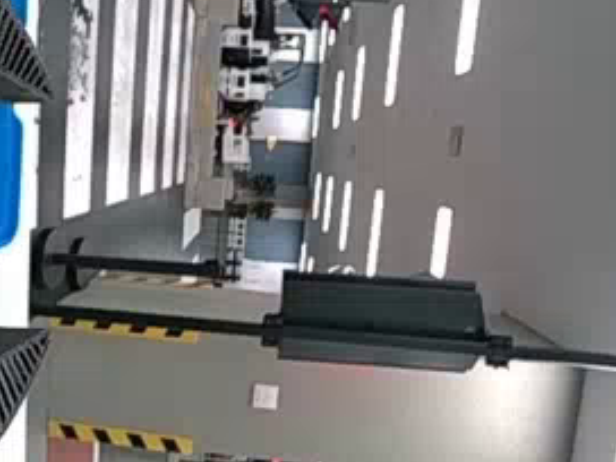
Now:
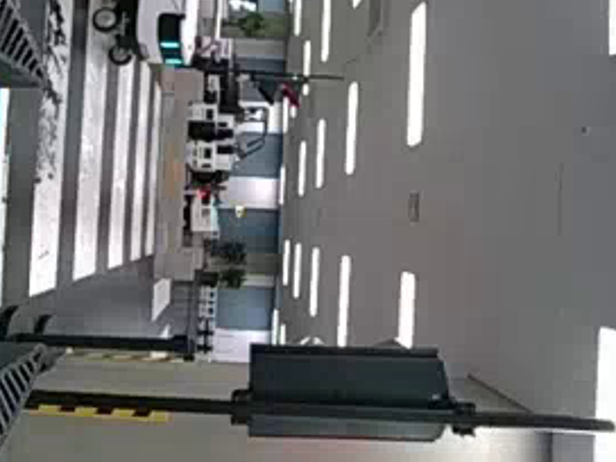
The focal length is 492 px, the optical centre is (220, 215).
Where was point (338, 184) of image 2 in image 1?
[376, 116]
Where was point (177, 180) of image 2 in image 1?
[209, 108]
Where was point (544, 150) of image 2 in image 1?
[612, 77]
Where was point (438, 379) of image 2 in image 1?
[474, 312]
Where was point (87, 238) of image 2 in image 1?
[119, 164]
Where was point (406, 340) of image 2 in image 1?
[440, 275]
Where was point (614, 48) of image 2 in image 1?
out of view
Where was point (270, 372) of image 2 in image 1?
[303, 298]
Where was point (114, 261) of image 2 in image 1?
[146, 188]
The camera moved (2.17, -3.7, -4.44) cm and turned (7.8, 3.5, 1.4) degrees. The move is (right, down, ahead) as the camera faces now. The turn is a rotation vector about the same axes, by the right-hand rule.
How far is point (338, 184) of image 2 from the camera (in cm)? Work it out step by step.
Match in image 1: (376, 116)
Lens distortion: small
Corrected for the turn = (376, 116) rotated by (-7.8, -3.5, -1.4) degrees = (339, 182)
Parallax in y = 182 − 184 = -2 px, too small to triangulate
Depth ≈ 732.5 cm
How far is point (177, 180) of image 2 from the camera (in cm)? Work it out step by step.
Match in image 1: (209, 108)
Lens distortion: small
Corrected for the turn = (209, 108) rotated by (-7.8, -3.5, -1.4) degrees = (178, 177)
Parallax in y = 177 − 180 = -3 px, too small to triangulate
Depth ≈ 774.0 cm
